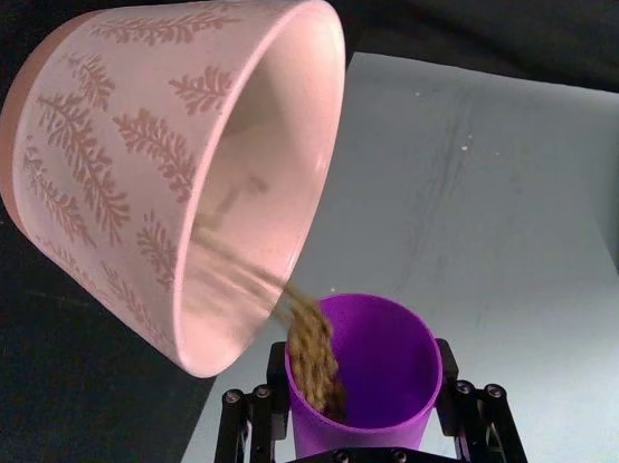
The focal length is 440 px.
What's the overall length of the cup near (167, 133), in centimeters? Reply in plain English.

Physically, the cup near (167, 133) is about 13 cm in length.

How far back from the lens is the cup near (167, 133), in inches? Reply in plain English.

Along the camera's viewing axis, the cup near (167, 133) is 4 in out.

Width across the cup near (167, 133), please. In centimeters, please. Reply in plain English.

Side to side, the width of the cup near (167, 133) is about 9 cm.

